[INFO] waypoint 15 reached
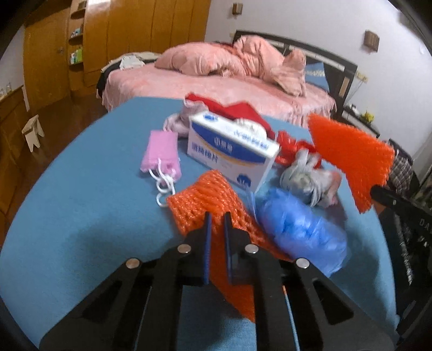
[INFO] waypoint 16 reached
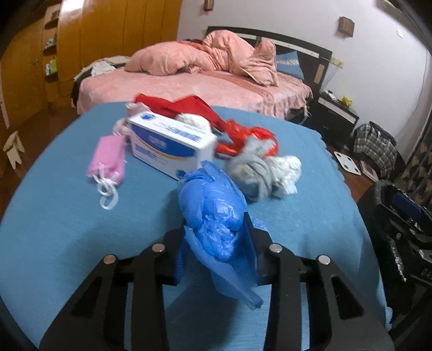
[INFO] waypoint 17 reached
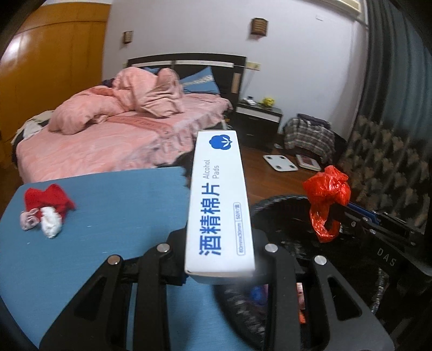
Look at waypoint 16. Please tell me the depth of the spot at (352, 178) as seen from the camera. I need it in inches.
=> 45.7
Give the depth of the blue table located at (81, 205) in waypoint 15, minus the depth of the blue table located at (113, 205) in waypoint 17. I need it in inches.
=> -5.8
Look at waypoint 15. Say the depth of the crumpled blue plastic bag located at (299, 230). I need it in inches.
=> 4.5
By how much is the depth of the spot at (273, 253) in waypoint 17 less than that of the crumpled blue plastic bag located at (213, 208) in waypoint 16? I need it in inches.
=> 1.0
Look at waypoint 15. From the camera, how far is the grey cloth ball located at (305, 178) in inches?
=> 6.4
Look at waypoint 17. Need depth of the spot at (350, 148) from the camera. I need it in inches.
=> 56.3
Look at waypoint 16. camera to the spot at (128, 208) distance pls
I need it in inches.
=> 6.0
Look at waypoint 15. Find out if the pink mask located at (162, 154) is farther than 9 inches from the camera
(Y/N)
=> N
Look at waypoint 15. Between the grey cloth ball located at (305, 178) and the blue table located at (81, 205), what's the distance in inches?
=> 9.9
